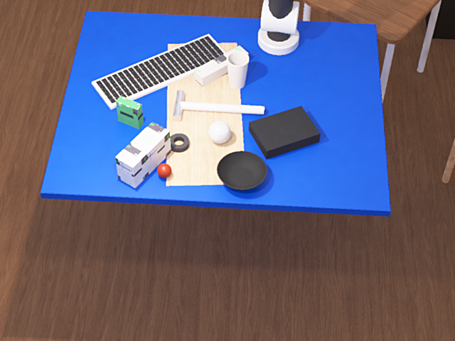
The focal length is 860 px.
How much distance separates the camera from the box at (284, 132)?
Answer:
2.54 metres
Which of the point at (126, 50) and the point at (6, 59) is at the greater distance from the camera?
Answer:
the point at (6, 59)
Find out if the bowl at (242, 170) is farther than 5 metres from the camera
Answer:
nope
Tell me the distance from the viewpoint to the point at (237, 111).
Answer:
2.62 metres
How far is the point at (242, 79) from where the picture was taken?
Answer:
2.67 metres
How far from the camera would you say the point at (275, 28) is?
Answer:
2.75 metres
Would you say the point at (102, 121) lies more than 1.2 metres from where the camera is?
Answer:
yep
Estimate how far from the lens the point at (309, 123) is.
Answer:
2.56 metres
